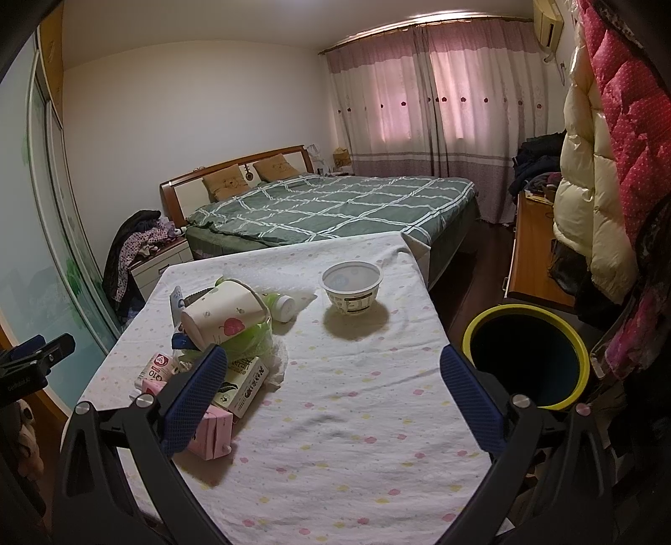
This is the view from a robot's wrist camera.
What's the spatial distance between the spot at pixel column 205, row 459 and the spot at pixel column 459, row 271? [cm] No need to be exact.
I get 212 centimeters.
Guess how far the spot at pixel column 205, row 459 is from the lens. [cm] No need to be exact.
18 centimeters or so.
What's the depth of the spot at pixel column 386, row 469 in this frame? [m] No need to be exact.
Maybe 0.18 meters.
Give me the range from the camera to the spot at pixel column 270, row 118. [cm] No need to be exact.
273 centimeters or so.
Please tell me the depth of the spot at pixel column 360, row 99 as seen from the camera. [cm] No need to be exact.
Around 298 centimeters.
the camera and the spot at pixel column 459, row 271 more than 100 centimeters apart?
Yes
